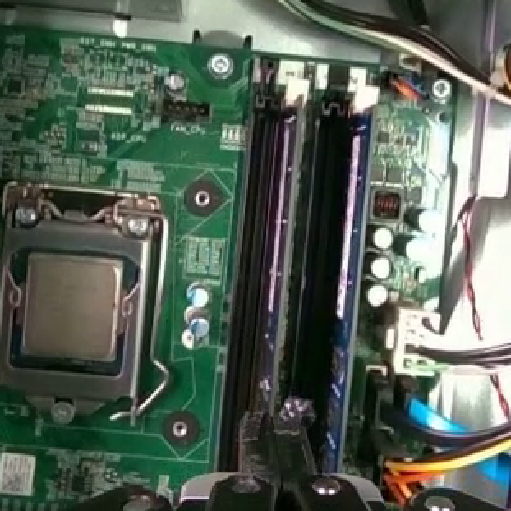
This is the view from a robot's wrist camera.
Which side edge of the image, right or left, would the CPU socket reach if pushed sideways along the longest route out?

Right

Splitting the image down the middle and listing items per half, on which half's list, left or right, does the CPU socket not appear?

Right

